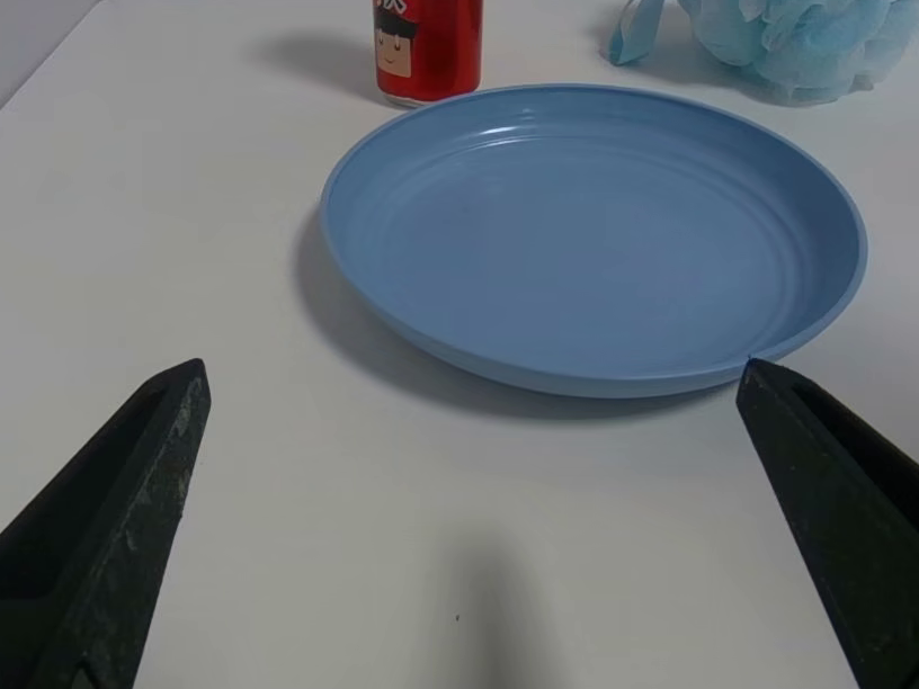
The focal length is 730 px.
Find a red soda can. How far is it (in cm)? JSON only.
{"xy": [427, 42], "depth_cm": 36.5}
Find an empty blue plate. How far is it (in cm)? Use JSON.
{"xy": [596, 236], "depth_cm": 29.4}
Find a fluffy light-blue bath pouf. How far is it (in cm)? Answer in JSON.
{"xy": [803, 36], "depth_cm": 35.8}
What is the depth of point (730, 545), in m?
0.197
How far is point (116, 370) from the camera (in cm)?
25.7
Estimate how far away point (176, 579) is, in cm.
19.7
